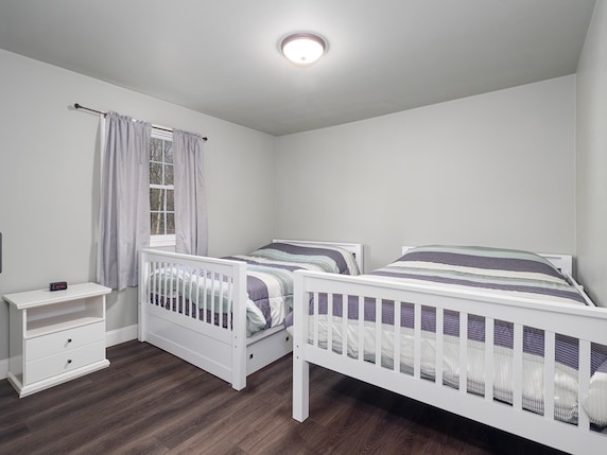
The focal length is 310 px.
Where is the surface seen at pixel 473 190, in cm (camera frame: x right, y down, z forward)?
(160, -35, 290)

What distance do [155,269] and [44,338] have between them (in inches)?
34.1

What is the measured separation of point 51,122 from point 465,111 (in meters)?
3.51

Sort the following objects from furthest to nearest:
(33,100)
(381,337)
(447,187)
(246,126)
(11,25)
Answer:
(246,126) → (447,187) → (33,100) → (11,25) → (381,337)

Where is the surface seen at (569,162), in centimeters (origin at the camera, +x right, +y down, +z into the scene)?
(214, -52, 246)

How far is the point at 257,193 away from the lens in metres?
4.16

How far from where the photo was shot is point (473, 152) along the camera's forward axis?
9.51 feet

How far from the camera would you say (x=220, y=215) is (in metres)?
3.67

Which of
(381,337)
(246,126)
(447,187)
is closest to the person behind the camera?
(381,337)

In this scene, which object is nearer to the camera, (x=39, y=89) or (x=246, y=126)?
(x=39, y=89)

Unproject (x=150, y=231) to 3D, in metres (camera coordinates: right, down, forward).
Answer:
(-1.45, 0.04, 3.01)

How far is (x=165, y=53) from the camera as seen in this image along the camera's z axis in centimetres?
225

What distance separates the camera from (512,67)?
7.69 feet

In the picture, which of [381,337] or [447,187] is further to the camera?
[447,187]

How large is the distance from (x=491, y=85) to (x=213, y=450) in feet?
10.8

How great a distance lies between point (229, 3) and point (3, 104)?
180cm

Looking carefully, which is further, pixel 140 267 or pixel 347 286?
pixel 140 267

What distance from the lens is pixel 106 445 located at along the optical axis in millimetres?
1576

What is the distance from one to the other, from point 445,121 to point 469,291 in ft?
7.62

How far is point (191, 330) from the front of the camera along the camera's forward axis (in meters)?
2.42

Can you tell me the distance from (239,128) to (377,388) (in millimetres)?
3189

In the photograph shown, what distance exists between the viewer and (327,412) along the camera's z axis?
1.82 metres

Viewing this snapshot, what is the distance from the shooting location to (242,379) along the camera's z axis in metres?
2.07
